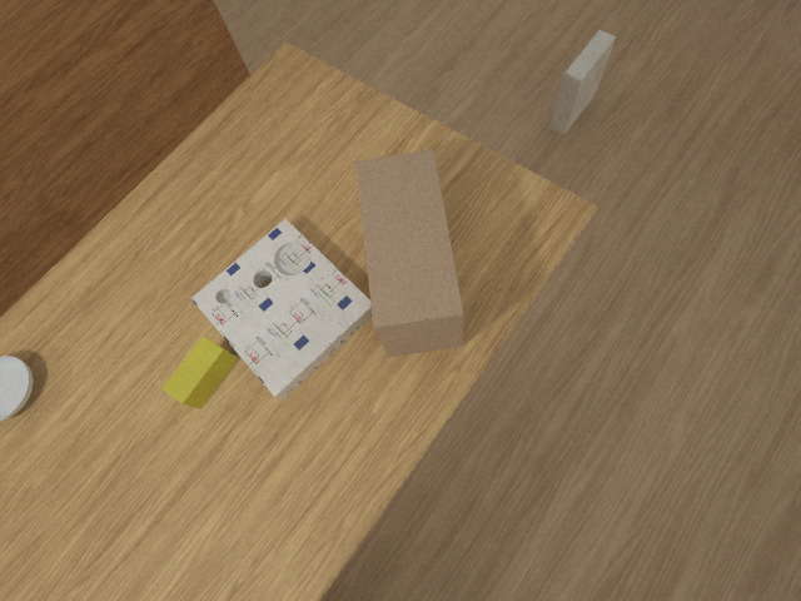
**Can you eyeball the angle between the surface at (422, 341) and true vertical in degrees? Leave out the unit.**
0

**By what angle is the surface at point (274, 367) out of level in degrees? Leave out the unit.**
0

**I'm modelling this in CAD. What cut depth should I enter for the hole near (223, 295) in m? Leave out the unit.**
0.011

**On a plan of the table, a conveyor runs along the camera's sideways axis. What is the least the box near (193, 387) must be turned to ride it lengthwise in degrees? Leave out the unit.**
57

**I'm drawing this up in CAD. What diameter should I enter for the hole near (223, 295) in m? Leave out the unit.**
0.020

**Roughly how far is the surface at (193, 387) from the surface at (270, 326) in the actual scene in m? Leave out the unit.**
0.109

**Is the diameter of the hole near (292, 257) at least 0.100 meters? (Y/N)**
N.

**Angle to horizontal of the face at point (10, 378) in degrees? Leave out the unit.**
0

